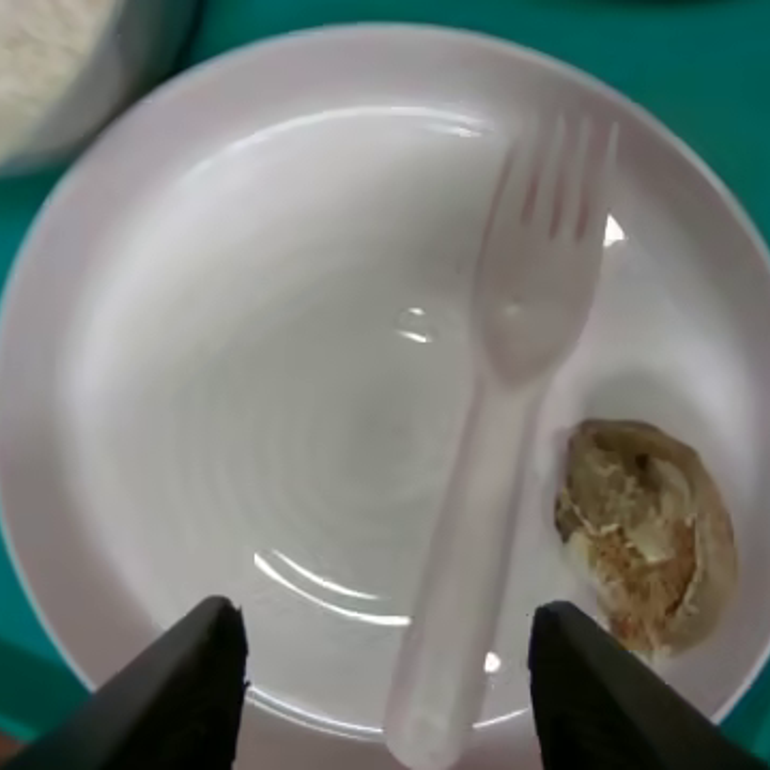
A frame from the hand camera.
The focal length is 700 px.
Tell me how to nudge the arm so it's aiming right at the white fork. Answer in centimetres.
3.5 centimeters to the right, then 3.7 centimeters up
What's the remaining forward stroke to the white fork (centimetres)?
8.1 centimeters
